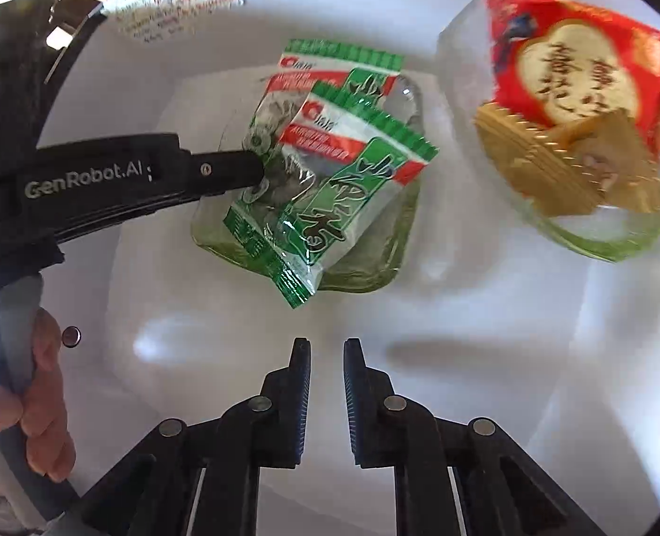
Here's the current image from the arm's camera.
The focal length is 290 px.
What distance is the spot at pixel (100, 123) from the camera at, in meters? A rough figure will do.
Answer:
0.16
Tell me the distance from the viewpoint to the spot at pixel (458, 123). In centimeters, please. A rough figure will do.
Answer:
14
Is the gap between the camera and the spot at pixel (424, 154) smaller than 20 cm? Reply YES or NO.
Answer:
YES.
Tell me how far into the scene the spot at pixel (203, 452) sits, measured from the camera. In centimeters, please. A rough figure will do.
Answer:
6
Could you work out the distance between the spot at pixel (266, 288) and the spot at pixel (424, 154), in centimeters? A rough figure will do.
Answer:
11
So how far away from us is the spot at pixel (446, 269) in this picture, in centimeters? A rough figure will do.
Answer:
14
